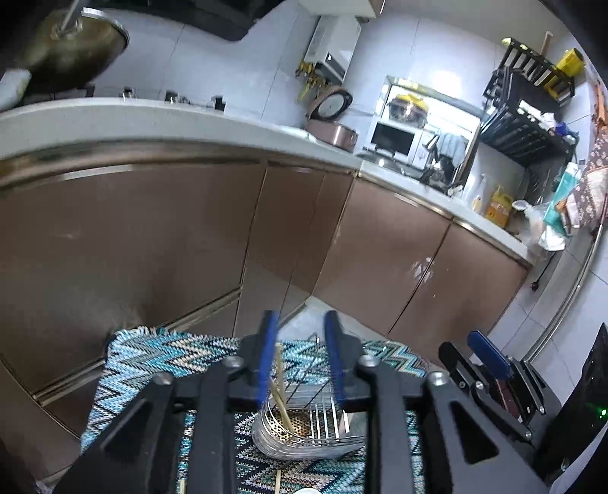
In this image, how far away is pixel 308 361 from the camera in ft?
1.207

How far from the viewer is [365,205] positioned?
95.5 cm

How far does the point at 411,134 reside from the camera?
1175 mm

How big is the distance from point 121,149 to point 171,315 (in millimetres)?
319

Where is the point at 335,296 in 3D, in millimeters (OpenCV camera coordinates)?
(172, 199, 1144)

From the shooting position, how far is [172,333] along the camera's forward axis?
0.332 metres

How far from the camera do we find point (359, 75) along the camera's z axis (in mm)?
1216

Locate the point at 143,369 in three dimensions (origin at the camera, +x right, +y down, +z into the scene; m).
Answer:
(-0.232, 0.167, 0.255)

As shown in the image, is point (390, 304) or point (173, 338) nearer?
point (173, 338)

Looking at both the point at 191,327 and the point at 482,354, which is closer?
the point at 482,354

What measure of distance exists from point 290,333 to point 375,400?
1.034 m

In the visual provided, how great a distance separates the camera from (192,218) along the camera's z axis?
0.345 meters

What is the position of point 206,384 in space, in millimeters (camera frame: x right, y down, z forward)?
(-32, 43, 65)

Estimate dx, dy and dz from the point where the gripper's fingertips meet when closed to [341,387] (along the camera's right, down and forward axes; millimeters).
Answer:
(15, 13, -56)

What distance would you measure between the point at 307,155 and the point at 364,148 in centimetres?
102.7

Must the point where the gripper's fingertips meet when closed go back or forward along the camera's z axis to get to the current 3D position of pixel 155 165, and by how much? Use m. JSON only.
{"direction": "forward", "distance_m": 0.112}

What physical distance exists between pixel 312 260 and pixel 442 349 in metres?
0.828

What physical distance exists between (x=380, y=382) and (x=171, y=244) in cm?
35.6

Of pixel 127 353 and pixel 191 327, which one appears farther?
pixel 191 327

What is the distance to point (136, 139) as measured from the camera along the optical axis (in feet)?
0.646

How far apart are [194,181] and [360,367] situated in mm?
334

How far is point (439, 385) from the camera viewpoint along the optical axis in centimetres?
6.4

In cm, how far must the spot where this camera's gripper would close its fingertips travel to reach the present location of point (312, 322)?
107.4

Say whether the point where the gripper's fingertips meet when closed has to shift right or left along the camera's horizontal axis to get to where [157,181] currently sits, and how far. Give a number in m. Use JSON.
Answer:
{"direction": "left", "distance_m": 0.190}

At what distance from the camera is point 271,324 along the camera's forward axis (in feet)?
0.351

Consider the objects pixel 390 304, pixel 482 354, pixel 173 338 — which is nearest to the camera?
pixel 482 354

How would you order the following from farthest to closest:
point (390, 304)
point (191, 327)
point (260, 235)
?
point (390, 304)
point (260, 235)
point (191, 327)
